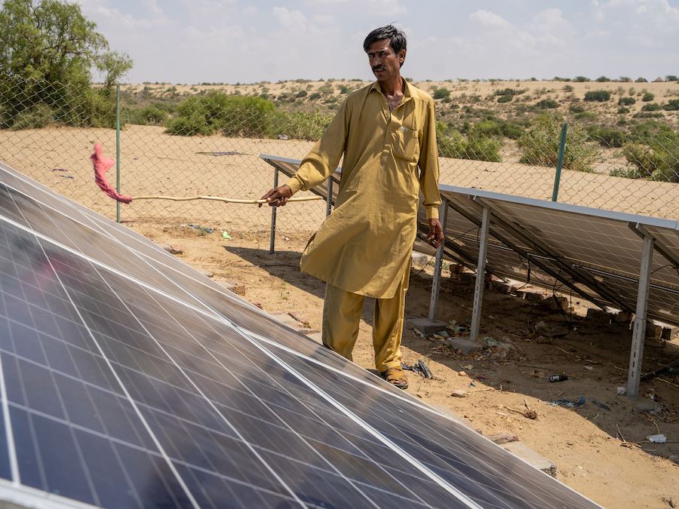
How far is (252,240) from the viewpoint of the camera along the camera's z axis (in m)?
8.98

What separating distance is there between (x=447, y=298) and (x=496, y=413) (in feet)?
9.72

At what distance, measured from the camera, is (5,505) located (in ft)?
1.86

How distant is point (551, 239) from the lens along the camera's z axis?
211 inches

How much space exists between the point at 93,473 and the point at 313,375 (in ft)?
4.70

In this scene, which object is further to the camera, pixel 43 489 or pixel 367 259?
pixel 367 259

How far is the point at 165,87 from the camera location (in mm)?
72260

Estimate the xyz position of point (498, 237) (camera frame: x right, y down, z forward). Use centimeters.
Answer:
(167, -18, 615)

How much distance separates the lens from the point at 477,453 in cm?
208

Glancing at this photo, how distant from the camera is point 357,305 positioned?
11.9 ft

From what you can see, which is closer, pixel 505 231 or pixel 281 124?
pixel 505 231

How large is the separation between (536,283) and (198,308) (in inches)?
232

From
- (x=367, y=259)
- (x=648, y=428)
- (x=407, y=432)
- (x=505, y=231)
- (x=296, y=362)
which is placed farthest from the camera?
(x=505, y=231)

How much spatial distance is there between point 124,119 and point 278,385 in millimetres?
17700

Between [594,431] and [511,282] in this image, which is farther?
[511,282]

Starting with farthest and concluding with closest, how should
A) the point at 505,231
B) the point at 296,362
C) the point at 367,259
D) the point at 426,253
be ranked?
the point at 426,253 → the point at 505,231 → the point at 367,259 → the point at 296,362

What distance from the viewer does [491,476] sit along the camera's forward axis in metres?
1.79

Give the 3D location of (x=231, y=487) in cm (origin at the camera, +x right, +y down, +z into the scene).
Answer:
(-17, 36, 87)

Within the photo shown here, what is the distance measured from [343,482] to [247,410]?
0.89ft

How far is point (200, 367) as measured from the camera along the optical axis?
1425 mm

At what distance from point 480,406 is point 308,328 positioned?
1.69m

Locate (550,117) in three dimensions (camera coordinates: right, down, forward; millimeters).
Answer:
(14290, -9322, 39723)

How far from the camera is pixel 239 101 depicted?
73.5ft
